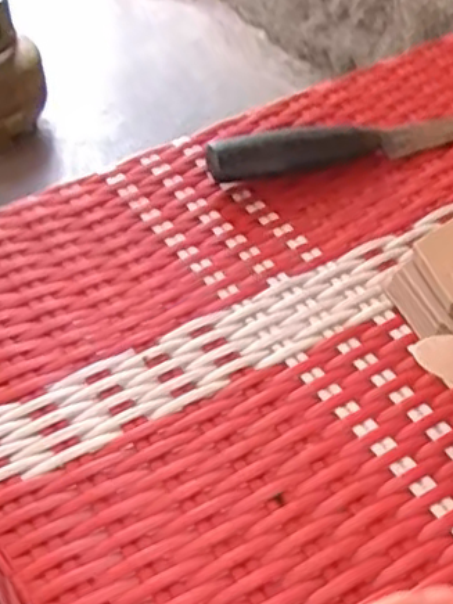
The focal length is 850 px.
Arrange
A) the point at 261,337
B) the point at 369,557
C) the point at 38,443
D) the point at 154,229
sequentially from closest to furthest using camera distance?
1. the point at 369,557
2. the point at 38,443
3. the point at 261,337
4. the point at 154,229

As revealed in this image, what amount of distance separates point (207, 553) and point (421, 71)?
0.408 m

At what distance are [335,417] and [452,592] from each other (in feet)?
0.450

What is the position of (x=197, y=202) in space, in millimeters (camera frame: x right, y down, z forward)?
(-17, -58, 520)

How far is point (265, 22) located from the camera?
87.06 inches

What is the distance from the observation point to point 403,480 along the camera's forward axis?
378 millimetres

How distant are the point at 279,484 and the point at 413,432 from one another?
2.80 inches

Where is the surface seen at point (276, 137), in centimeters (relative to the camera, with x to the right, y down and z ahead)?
(2.9, -9.6, 52.6)

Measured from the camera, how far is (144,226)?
19.71 inches

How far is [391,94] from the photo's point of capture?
0.613 m

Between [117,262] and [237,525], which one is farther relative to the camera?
[117,262]

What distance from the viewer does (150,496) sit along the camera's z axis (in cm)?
36.5

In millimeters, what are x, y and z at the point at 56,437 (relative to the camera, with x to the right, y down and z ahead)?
(-78, 62, 387)

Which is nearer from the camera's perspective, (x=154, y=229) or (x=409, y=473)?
(x=409, y=473)

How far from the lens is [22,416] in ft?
1.298

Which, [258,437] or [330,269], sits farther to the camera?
[330,269]

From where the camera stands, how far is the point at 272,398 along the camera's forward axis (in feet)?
1.340

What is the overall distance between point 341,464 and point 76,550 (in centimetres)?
12.4

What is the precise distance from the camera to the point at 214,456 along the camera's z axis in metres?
0.381

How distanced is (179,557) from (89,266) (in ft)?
0.617

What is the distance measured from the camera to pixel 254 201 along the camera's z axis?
52.2cm

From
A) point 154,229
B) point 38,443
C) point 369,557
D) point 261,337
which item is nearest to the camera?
point 369,557

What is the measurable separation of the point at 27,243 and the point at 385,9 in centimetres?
154.4
